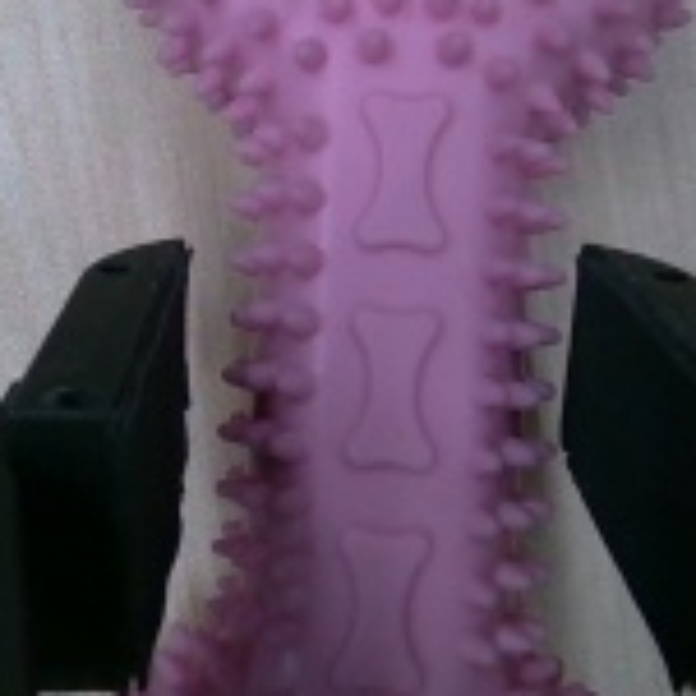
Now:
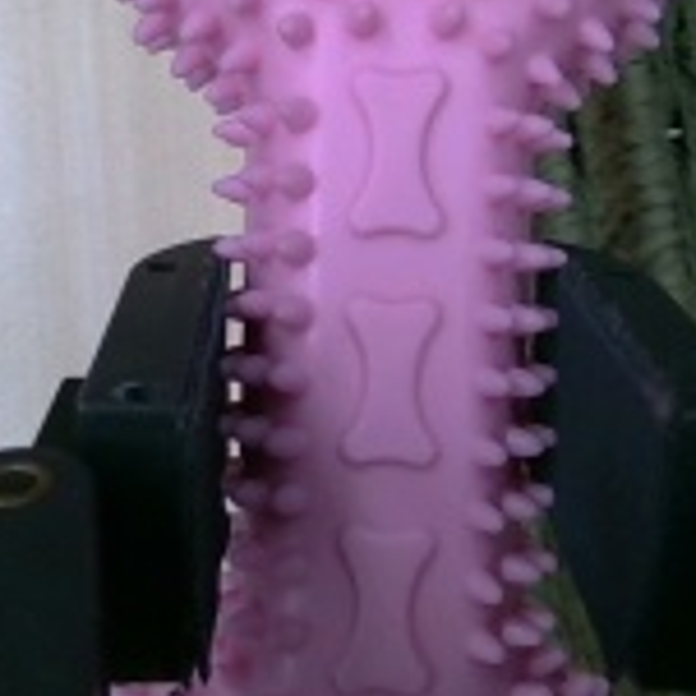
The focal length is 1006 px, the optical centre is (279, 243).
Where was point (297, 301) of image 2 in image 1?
moved
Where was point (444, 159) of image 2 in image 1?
moved
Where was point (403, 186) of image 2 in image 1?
moved
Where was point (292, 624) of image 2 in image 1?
moved
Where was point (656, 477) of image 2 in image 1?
on the gripper
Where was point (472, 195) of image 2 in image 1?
moved
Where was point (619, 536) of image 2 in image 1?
on the gripper
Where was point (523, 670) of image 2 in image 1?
on the gripper
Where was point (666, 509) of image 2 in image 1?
on the gripper
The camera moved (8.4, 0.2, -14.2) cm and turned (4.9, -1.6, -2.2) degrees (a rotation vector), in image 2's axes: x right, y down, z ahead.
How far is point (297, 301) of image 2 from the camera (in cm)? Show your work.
Same point in image 1: it moved, so can't triangulate
Estimated depth ≈ 7.9 cm
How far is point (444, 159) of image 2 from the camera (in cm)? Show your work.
Same point in image 1: it moved, so can't triangulate
Estimated depth ≈ 7.9 cm
